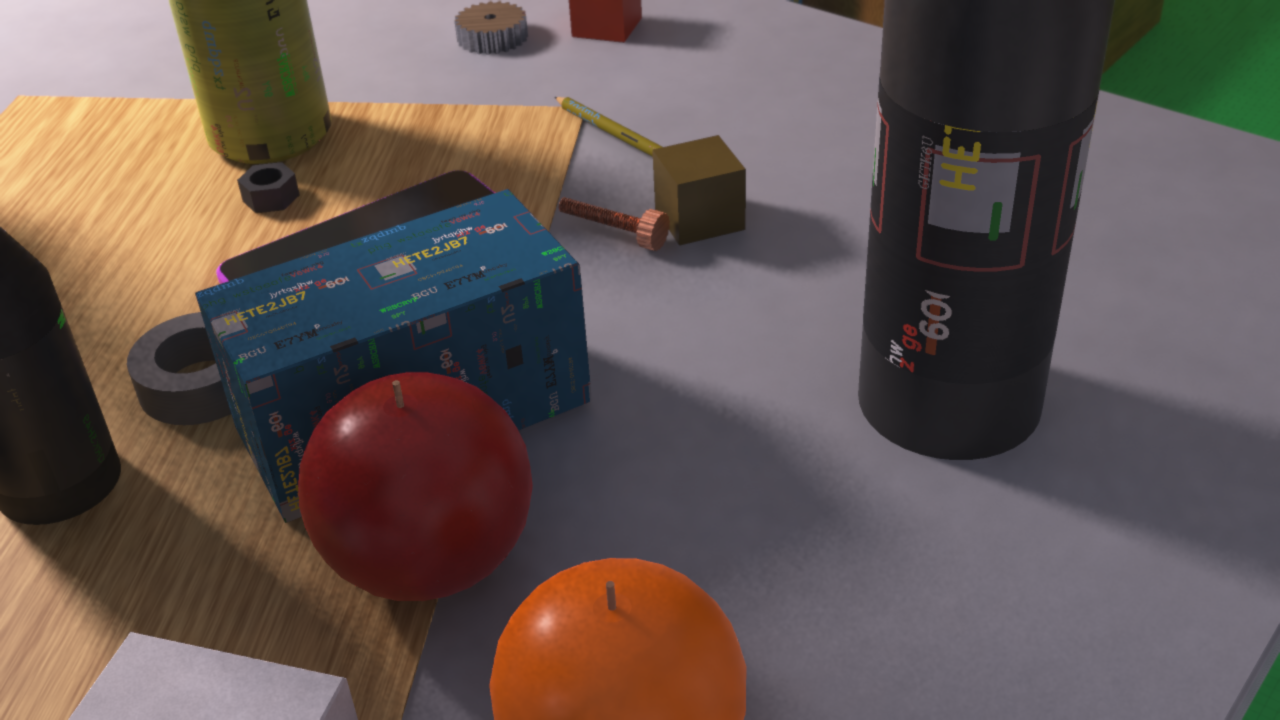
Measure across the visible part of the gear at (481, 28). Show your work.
Physical span ≈ 4.2 cm
Opposite edges: (456, 32), (526, 23)
Span in pixels = √((526 − 456)² + (32 − 23)²) = 71 px
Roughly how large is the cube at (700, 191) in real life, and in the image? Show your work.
Physical span ≈ 4.9 cm
Opposite edges: (689, 141), (711, 237)
Span in pixels = √((711 − 689)² + (237 − 141)²) = 98 px
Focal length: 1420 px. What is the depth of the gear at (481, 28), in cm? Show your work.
Distance = focal length × physical span ÷ span in pixels = 1420 × 4.2 ÷ 71 = 84.0 cm
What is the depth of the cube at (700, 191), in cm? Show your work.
Distance = focal length × physical span ÷ span in pixels = 1420 × 4.9 ÷ 98 = 71.0 cm
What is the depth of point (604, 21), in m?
0.86
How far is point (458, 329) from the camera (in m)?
0.55
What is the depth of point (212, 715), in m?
0.42
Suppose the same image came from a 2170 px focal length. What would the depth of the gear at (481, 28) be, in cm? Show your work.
Distance = focal length × physical span ÷ span in pixels = 2170 × 4.2 ÷ 71 = 128.4 cm
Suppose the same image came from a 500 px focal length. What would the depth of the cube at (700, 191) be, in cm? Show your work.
Distance = focal length × physical span ÷ span in pixels = 500 × 4.9 ÷ 98 = 25.0 cm
